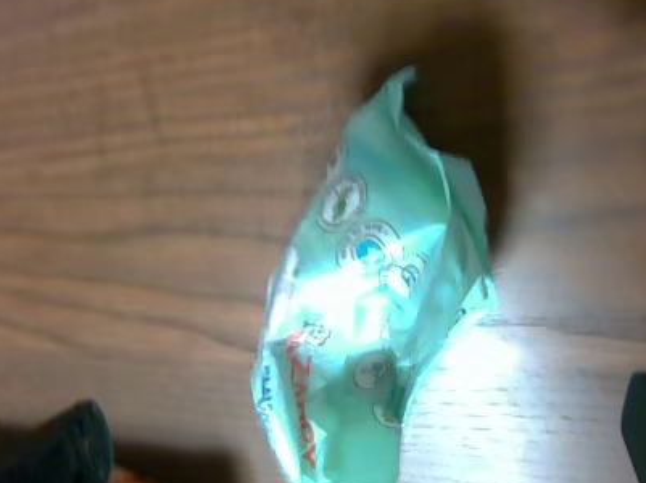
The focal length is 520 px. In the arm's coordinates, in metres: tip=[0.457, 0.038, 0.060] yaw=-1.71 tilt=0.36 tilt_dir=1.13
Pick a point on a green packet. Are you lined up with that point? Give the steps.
Green packet: pixel (382, 274)
Spot straight below the gripper: (383, 366)
Error right in the picture ≈ -0.001 m
Error up in the picture ≈ 0.021 m
Picture right, in the arm's axes = (cos(yaw), sin(yaw)) = (cos(-1.71), sin(-1.71)) = (-0.139, -0.990)
Picture up, in the arm's axes = (-sin(yaw), cos(yaw)) = (0.990, -0.139)
Move = error right × picture right + error up × picture up = -0.001 × (-0.139, -0.990) + 0.021 × (0.990, -0.139) = (0.021, -0.002) m
New position = tip + move = (0.457, 0.038) + (0.021, -0.002) = (0.478, 0.036) m
Length of the move = √(0.021² + (-0.002)²) = 0.021 m
Lined up (within 0.02 m)? 0.021 ≥ 0.02, so no
